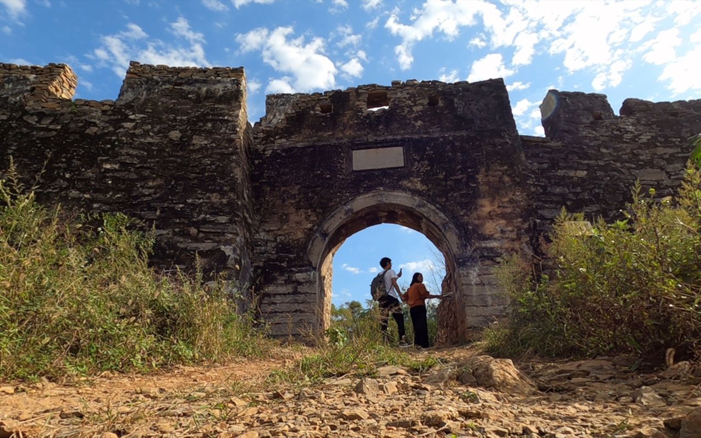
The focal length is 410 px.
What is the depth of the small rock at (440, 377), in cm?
240.6
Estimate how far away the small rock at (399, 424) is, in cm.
165.7
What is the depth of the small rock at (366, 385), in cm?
220.3
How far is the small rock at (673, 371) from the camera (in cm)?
214.1
